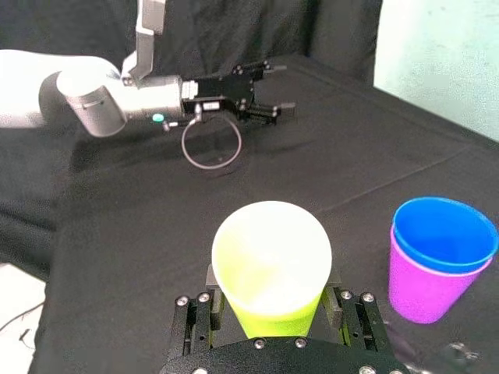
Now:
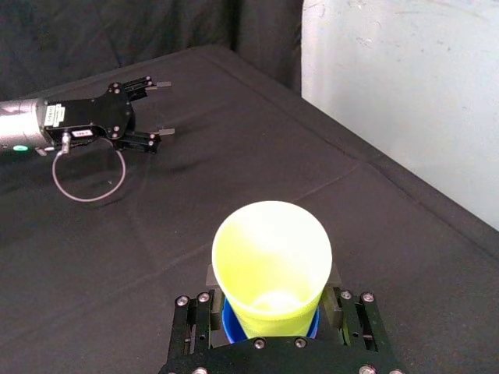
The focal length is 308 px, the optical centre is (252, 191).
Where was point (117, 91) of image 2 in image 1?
[240, 72]
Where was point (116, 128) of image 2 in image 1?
[243, 101]
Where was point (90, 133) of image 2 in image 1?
[218, 106]
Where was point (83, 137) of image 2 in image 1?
[211, 110]
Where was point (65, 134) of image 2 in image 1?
[198, 106]
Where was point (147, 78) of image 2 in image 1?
[264, 63]
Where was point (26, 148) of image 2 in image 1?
[162, 118]
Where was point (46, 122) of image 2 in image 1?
[183, 95]
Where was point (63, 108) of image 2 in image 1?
[196, 84]
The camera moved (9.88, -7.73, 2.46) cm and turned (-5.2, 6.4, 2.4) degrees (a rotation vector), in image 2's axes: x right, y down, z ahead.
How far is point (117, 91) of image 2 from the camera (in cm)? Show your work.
In image 1: (240, 72)
Lens distortion: small
Without the rotation = (240, 72) rotated by (5.2, -6.4, -2.4) degrees = (198, 38)
Shift in x = 198 - 117 = 81 px
Pixels from centre = 198 - 252 = -54 px
Depth = (focal length * move right - pixels from centre * move ahead) / shift = (308 * 9.88 - (-54) * 2.46) / 81 = (3043.04 - (-132.84)) / 81 = 3175.88 / 81 = 39.2 cm
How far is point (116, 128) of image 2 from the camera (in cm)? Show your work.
In image 1: (243, 101)
Lens distortion: small
Without the rotation = (243, 101) rotated by (5.2, -6.4, -2.4) degrees = (203, 70)
Shift in x = 203 - 116 = 87 px
Pixels from centre = 203 - 252 = -49 px
Depth = (focal length * move right - pixels from centre * move ahead) / shift = (308 * 9.88 - (-49) * 2.46) / 87 = (3043.04 - (-120.54)) / 87 = 3163.58 / 87 = 36.4 cm
